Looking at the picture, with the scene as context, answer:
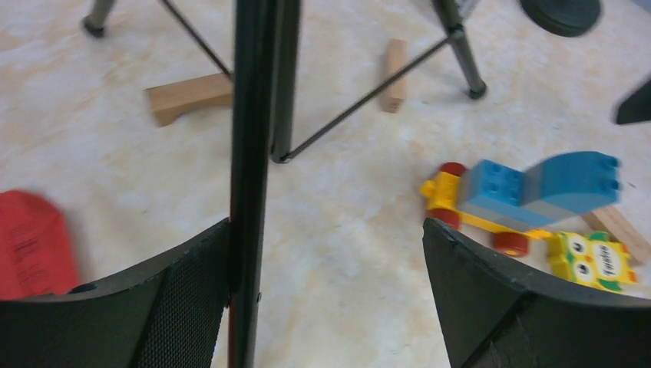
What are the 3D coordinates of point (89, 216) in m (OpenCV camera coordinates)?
(-0.192, 0.026, 0.261)

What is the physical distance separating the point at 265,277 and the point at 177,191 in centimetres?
10.4

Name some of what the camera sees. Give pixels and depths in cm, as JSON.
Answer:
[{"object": "red pages", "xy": [31, 245], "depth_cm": 23.5}, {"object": "blue brick car", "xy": [530, 195], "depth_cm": 24.0}]

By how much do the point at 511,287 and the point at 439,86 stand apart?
0.322 metres

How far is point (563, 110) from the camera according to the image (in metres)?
0.374

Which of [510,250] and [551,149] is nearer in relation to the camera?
[510,250]

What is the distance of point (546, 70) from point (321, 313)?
38.0 cm

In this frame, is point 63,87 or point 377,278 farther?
point 63,87

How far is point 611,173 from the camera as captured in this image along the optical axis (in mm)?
206

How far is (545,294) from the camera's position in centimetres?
6.8

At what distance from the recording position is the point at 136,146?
0.945 feet

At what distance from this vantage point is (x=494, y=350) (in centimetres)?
8.5

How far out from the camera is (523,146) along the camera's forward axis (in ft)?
1.140

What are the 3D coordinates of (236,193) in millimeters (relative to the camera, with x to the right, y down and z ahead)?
(-31, 3, 109)

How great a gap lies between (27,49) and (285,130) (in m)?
0.271

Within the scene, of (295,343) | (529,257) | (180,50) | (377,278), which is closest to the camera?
(295,343)

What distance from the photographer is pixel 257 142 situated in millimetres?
100

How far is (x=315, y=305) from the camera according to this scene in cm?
26.1
